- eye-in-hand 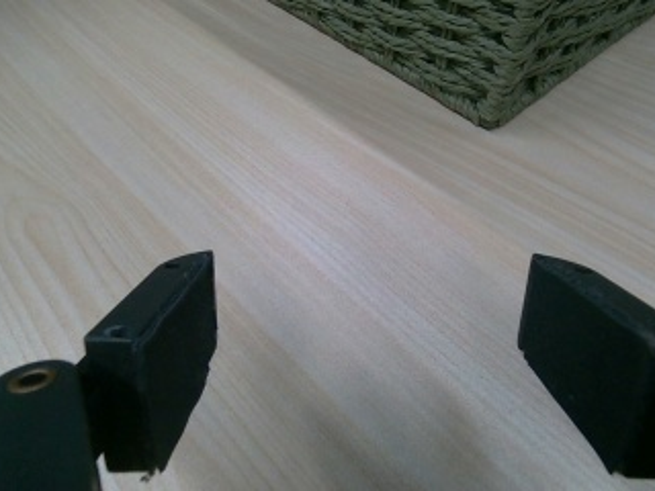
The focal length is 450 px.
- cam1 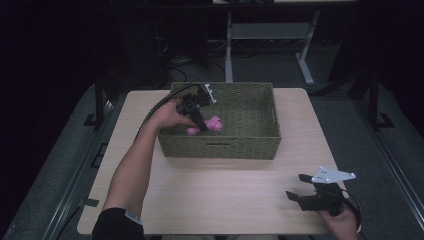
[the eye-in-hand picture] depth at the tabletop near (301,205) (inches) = 7
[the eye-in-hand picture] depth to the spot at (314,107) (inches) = 8
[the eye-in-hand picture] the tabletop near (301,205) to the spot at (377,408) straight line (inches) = 3
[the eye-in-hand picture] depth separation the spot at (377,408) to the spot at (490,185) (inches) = 2
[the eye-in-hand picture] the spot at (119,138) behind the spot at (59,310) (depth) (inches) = 2
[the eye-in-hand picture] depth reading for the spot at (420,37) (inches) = 7
